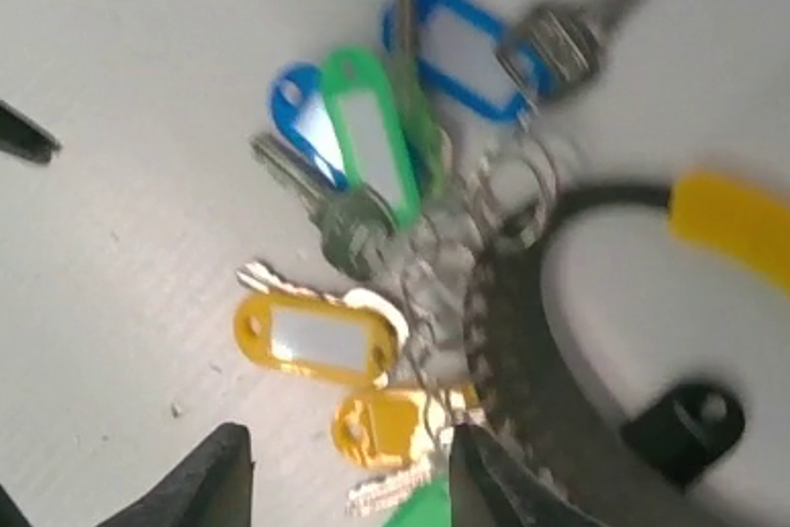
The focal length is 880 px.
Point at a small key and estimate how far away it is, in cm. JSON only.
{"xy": [564, 29], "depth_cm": 21.6}
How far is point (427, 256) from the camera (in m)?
0.235
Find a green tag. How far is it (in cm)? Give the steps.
Pixel: (354, 72)
Endpoints: (343, 47), (397, 225)
Size in the image = √((397 - 343)² + (225 - 47)²) = 186 px
Real size ≈ 4.7 cm
Distance from the camera = focal length · real size / size in the image = 880 · 4.7 / 186 = 22.2 cm
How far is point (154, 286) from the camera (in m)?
0.263
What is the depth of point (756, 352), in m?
0.210
